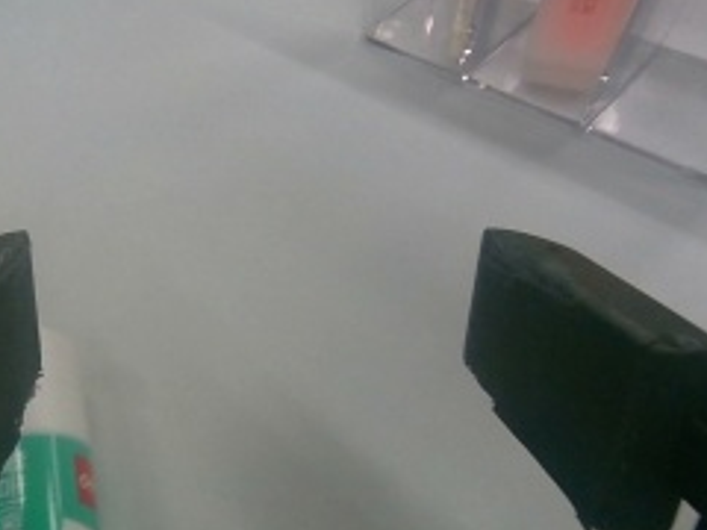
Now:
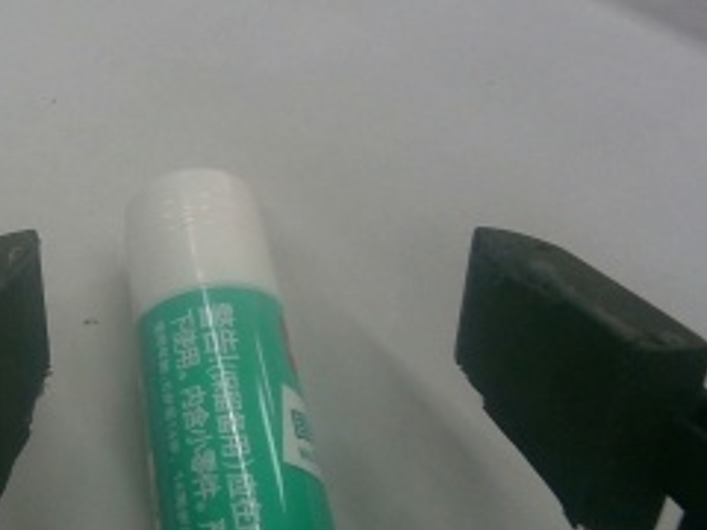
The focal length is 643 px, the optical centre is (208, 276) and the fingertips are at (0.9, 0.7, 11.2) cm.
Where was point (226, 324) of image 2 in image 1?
[18, 470]
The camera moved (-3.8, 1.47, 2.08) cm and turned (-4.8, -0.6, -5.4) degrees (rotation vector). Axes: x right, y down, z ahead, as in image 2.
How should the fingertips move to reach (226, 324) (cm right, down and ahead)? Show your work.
In image 1: (18, 470)
Lens distortion: small
With the camera's turn undone = (18, 470) rotated by (4.8, 0.6, 5.4) degrees = (15, 394)
Parallax in x = 15 - 226 = -211 px
Pixels from centre = 15 - 208 = -193 px
Depth = (focal length * move right - pixels from centre * move ahead) / parallax = (643 * (-3.8) - (-193) * 2.08) / (-211) = (-2443.4 - (-401.44)) / (-211) = -2041.96 / (-211) = 9.7 cm
Right of the camera = (x - centre x) * depth / focal length = (226 - 208) * 9.7 / 643 = 0.3 cm
Down from the camera = (y - centre y) * depth / focal length = (324 - 276) * 9.7 / 643 = 0.7 cm
Offset = (right, down, depth) - fingertips = (0.3, 0.7, 9.7) - (0.9, 0.7, 11.2) = (-0.6, 0.0, -1.5) cm
Between the fingers? yes
